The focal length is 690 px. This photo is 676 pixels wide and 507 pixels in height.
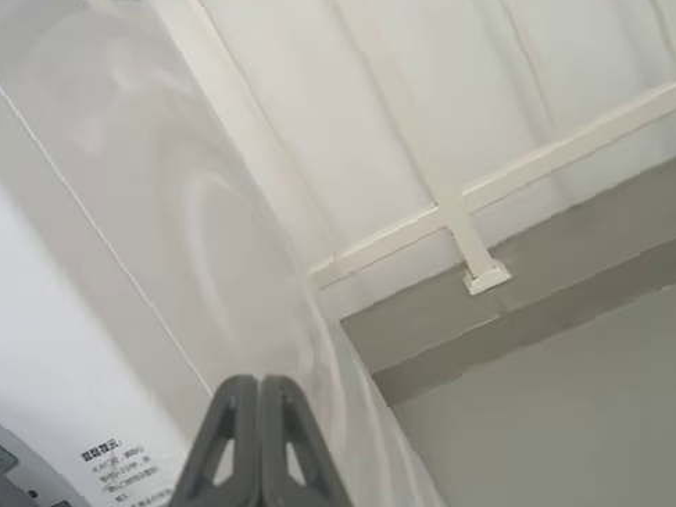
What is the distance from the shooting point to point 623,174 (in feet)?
4.095

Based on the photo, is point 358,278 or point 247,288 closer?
point 247,288

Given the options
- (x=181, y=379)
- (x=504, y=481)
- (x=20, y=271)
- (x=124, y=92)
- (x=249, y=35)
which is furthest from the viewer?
(x=249, y=35)

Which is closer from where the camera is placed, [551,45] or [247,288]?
[247,288]

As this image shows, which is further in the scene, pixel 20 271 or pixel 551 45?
pixel 551 45

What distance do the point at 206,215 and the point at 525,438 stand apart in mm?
630

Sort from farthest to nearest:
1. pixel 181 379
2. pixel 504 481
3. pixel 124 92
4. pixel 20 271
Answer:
pixel 504 481
pixel 124 92
pixel 181 379
pixel 20 271

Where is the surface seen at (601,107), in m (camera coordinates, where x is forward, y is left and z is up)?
(1.145, -0.405, 0.225)

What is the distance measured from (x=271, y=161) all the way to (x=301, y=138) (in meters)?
0.061

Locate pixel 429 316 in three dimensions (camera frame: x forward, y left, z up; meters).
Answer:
(1.138, -0.143, -0.104)

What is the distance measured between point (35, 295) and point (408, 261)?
969mm

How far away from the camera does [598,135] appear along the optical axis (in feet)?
3.559

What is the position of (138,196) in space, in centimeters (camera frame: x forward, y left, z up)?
(35.6, 10.7, 3.0)

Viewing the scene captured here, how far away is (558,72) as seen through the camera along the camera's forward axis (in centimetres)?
112.0

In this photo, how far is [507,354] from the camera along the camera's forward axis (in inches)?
42.90

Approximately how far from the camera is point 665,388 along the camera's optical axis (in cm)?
88.7

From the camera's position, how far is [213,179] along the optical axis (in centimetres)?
50.8

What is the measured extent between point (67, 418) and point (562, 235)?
1039mm

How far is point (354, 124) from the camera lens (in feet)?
3.622

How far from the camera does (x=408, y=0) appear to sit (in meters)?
1.067

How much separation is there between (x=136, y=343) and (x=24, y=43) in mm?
157

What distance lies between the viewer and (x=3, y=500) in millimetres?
257

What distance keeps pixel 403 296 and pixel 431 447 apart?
308mm
